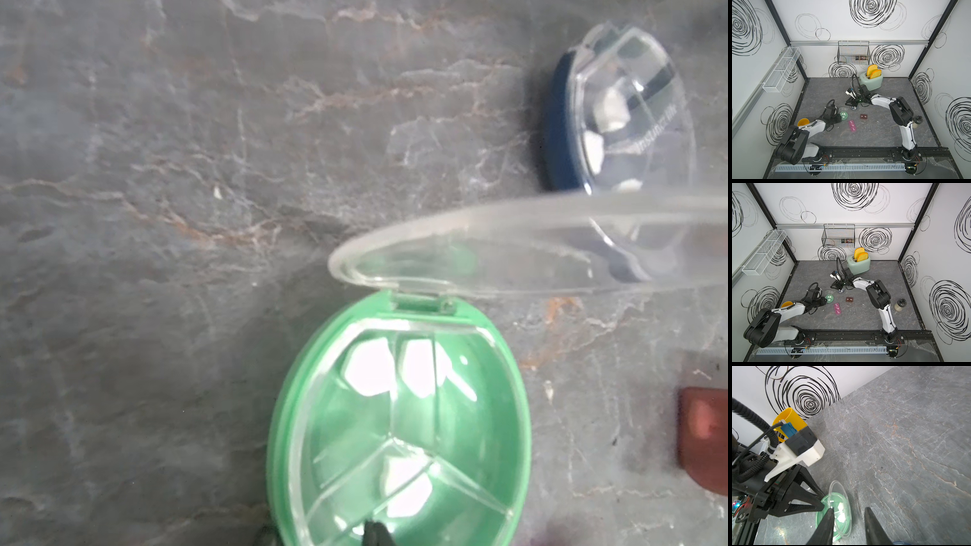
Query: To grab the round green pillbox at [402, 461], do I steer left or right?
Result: right
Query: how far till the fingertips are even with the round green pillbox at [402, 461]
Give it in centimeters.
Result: 2.0
